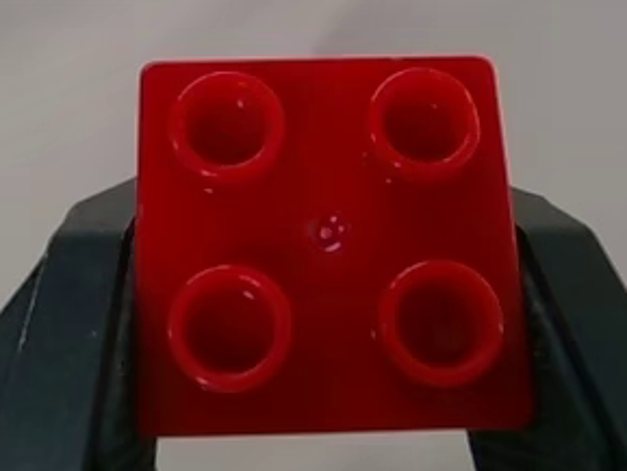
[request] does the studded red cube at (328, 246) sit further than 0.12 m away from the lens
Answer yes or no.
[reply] no
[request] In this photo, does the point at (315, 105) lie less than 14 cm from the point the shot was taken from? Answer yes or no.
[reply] yes
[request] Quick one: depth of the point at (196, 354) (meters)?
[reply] 0.070 m
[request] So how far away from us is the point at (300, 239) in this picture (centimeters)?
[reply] 7.3 cm
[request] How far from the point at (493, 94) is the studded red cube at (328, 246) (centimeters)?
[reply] 2.0 cm
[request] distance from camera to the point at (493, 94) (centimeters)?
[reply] 7.5 cm
